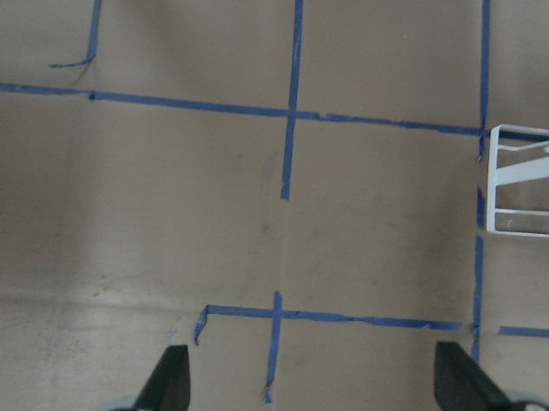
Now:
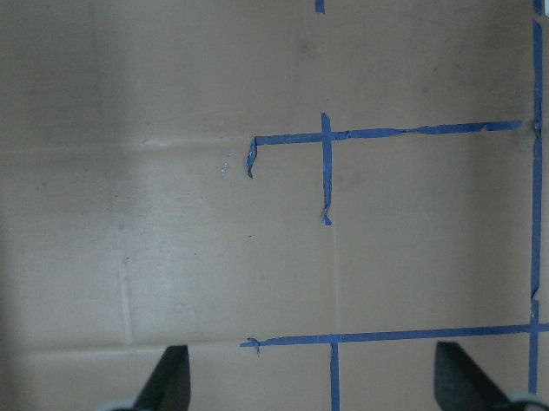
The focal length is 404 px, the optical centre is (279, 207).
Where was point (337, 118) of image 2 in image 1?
[289, 298]
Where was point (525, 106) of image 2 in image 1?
[465, 310]
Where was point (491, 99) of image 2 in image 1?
[434, 299]
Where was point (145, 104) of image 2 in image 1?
[104, 259]
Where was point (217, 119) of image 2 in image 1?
[173, 283]
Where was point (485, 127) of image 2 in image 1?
[427, 325]
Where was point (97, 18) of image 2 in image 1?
[74, 172]
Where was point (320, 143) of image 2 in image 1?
[270, 320]
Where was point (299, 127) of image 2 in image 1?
[251, 301]
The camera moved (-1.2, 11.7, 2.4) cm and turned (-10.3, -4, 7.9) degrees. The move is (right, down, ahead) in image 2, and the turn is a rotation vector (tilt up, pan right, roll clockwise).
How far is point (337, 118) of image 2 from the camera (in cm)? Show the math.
Same point in image 1: (289, 298)
Lens distortion: small
With the camera's turn undone = (289, 298) rotated by (10.3, 4, -7.9) degrees = (324, 220)
Parallax in y = 220 − 118 = 102 px
Pixels from centre = 220 − 207 = 13 px
Depth = (focal length × move down − pixels from centre × move ahead) ÷ parallax = (404 × 11.7 − 13 × 2.4) ÷ 102 = (4726.8 − 31.2) ÷ 102 = 4695.6 ÷ 102 = 46.0 cm
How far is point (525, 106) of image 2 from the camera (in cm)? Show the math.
Same point in image 1: (465, 310)
Lens distortion: small
With the camera's turn undone = (465, 310) rotated by (10.3, 4, -7.9) degrees = (503, 209)
Parallax in y = 209 − 106 = 103 px
Pixels from centre = 209 − 207 = 2 px
Depth = (focal length × move down − pixels from centre × move ahead) ÷ parallax = (404 × 11.7 − 2 × 2.4) ÷ 103 = (4726.8 − 4.8) ÷ 103 = 4722 ÷ 103 = 45.8 cm
